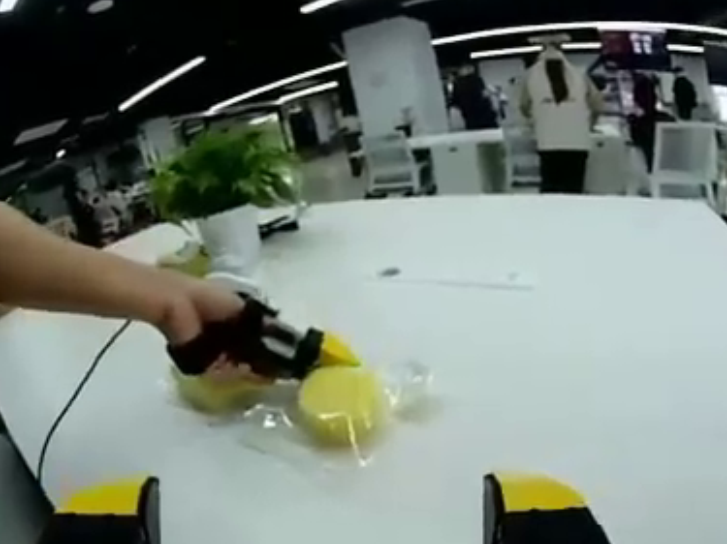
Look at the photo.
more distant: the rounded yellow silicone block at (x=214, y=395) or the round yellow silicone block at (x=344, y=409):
The rounded yellow silicone block
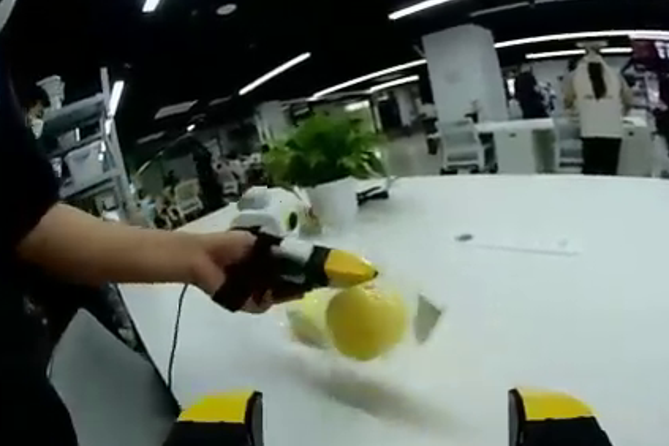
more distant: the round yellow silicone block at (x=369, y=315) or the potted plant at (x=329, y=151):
The potted plant
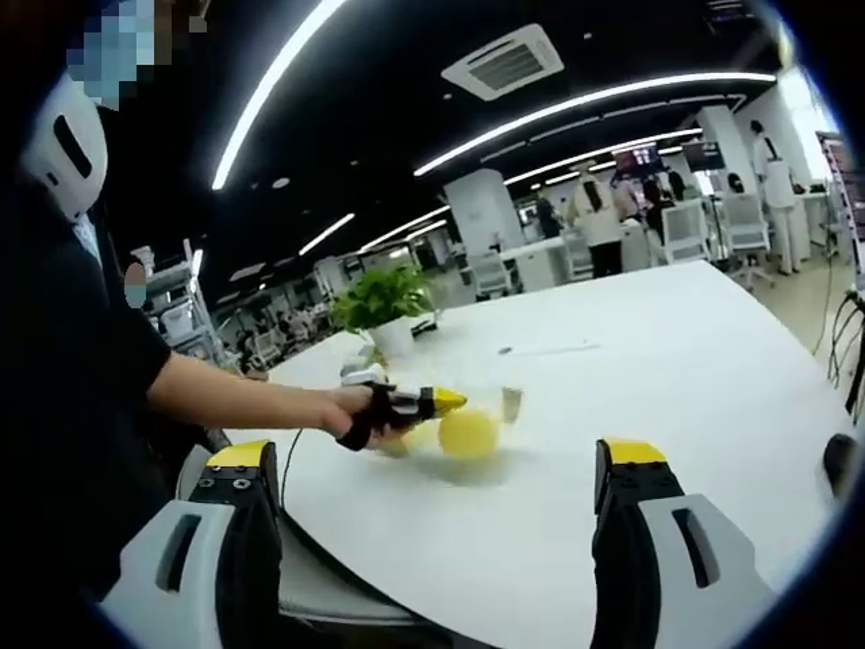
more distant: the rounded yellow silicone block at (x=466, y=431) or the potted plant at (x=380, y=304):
The potted plant
